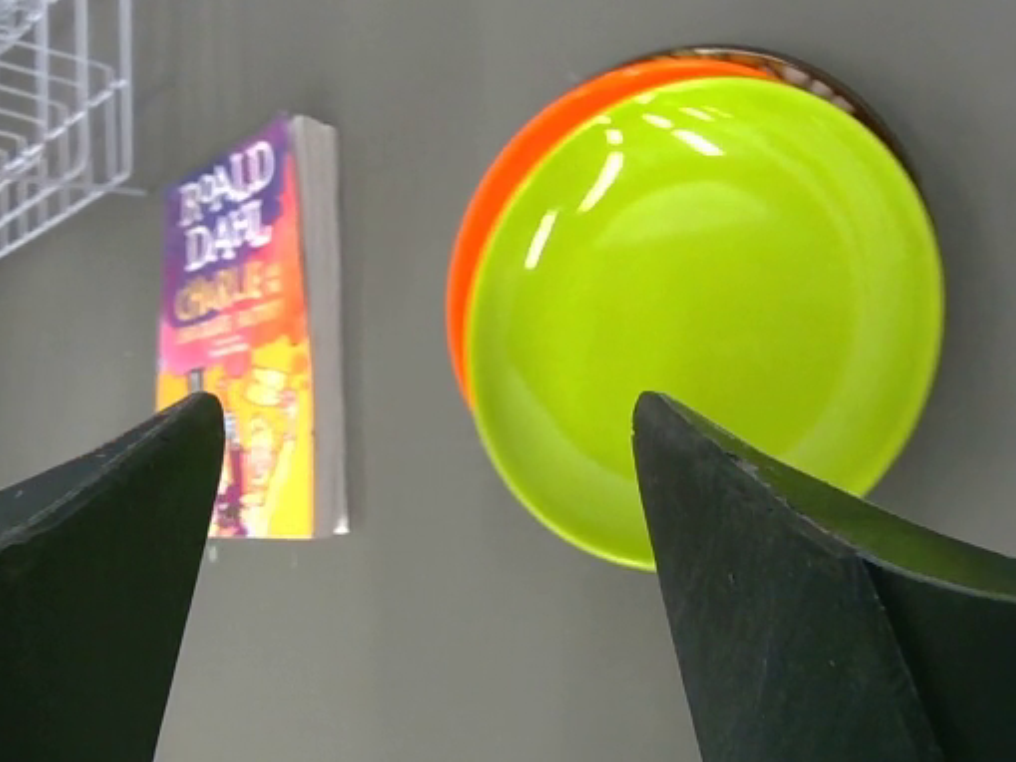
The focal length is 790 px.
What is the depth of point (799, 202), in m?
0.225
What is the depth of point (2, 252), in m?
0.596
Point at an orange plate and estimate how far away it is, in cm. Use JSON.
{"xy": [621, 84], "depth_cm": 26.5}
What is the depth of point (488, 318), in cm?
28.4
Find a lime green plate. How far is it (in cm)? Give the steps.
Position in the image: (719, 246)
Edges: (474, 391), (930, 232)
Size in pixels = sqrt((930 - 474)**2 + (391 - 232)**2) = 483 px
True size ~ 14.7 cm
Distance from the camera = focal length * true size / size in pixels = 790 * 14.7 / 483 = 24.0 cm
